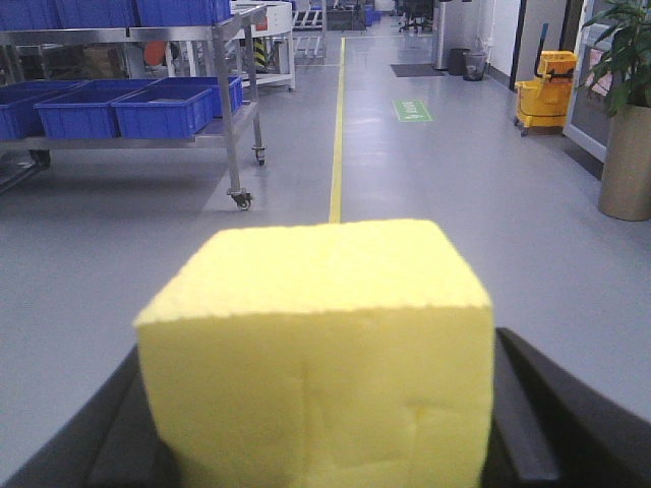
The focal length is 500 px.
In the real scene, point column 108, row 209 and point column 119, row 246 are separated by 45 cm, point to point.
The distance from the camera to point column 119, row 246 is 224 cm.
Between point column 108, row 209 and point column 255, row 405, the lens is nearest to point column 255, row 405.
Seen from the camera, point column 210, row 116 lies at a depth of 254 cm.
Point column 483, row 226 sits 226 cm from the camera.
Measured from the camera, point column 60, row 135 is 227 cm away.
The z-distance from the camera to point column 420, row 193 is 260 cm.
